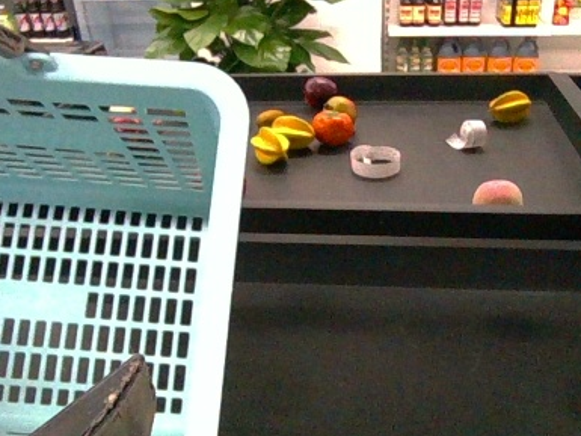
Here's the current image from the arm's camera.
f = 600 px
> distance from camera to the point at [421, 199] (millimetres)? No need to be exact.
1057
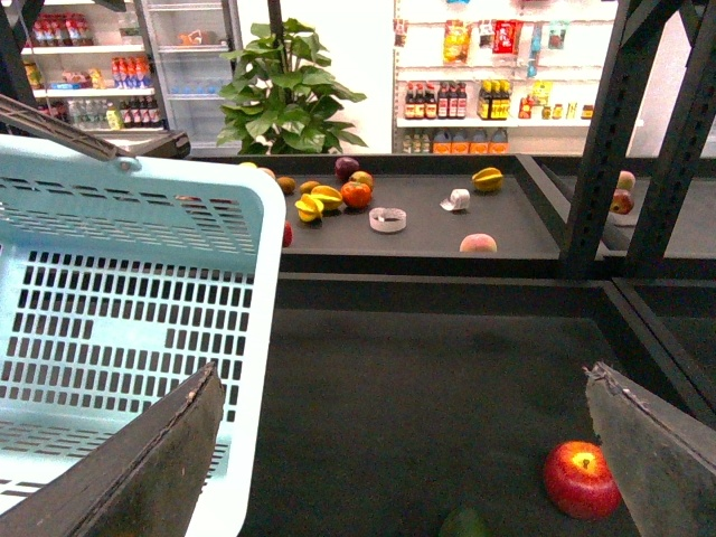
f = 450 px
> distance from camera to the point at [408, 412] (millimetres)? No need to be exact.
640
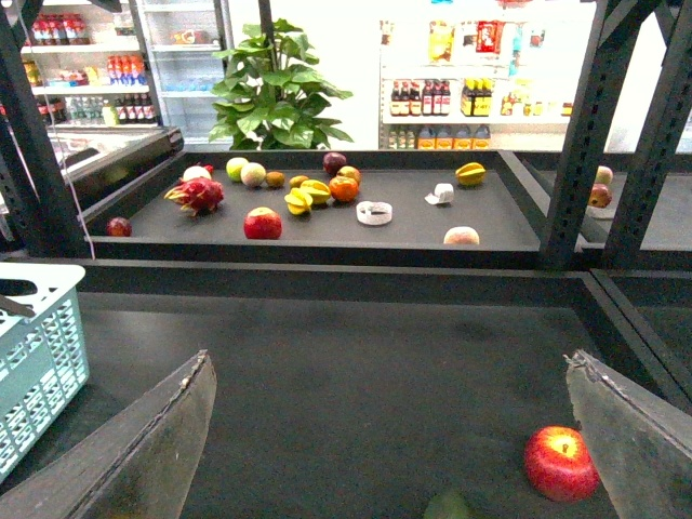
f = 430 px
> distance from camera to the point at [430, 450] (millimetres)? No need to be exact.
565
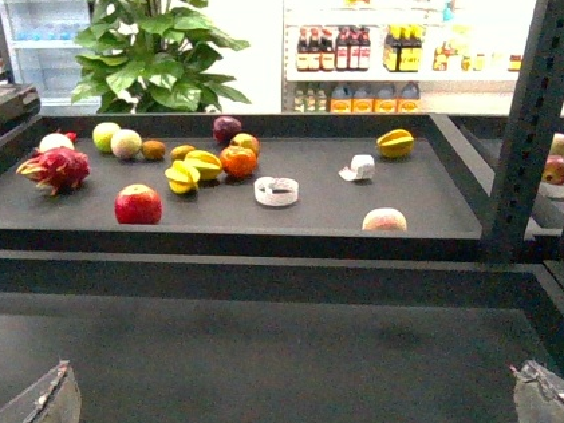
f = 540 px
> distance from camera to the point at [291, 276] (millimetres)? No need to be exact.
818
